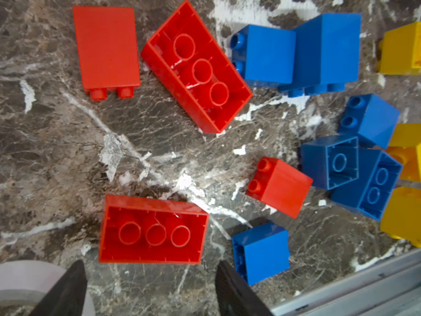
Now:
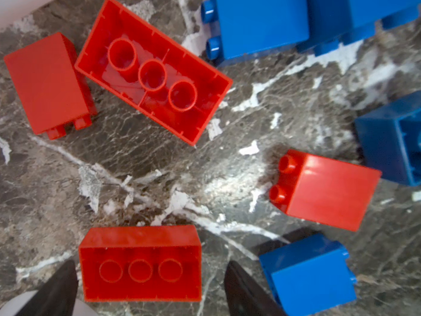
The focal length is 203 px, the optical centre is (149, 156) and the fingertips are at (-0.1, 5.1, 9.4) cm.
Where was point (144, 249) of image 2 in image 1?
[164, 215]
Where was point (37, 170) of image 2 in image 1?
[60, 127]
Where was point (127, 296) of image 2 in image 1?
[140, 258]
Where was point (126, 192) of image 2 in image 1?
[143, 167]
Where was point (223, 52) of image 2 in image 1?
[245, 73]
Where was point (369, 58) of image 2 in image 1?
[310, 109]
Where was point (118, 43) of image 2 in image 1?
[183, 37]
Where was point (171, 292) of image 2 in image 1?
[177, 255]
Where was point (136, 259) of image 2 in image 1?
[155, 224]
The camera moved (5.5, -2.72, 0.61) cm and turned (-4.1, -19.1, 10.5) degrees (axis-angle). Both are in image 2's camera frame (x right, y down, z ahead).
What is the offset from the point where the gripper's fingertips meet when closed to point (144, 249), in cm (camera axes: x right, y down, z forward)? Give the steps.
In image 1: (164, 215)
Lens distortion: small
Corrected for the turn = (164, 215) rotated by (4.1, 19.1, -10.5) degrees = (246, 194)
Disparity in x = 246 - 144 = 102 px
Pixels from centre = 246 - 149 = 97 px
Depth = (focal length * move right - pixels from centre * move ahead) / disparity = (203 * 5.5 - 97 * 0.61) / 102 = (1116.5 - 59.17) / 102 = 1057.33 / 102 = 10.4 cm
Right of the camera: about -0.2 cm
Down from the camera: about 4.4 cm
Offset = (right, down, depth) - fingertips = (-0.2, 4.4, 10.4) - (-0.1, 5.1, 9.4) = (-0.1, -0.7, 1.0) cm
If I closed now, would that point be between the fingertips? maybe
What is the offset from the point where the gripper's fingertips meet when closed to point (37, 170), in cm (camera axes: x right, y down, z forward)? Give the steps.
In image 1: (60, 127)
Lens distortion: small
Corrected for the turn = (60, 127) rotated by (4.1, 19.1, -10.5) degrees = (127, 125)
Disparity in x = 127 - 37 = 90 px
Pixels from centre = 127 - 149 = -22 px
Depth = (focal length * move right - pixels from centre * move ahead) / disparity = (203 * 5.5 - (-22) * 0.61) / 90 = (1116.5 - (-13.42)) / 90 = 1129.92 / 90 = 12.6 cm
Right of the camera = (x - centre x) * depth / focal length = (37 - 149) * 12.6 / 203 = -7.0 cm
Down from the camera = (y - centre y) * depth / focal length = (170 - 156) * 12.6 / 203 = 0.9 cm
Offset = (right, down, depth) - fingertips = (-7.0, 0.9, 12.6) - (-0.1, 5.1, 9.4) = (-6.9, -4.2, 3.2) cm
If I closed now, would that point be between the fingertips? no
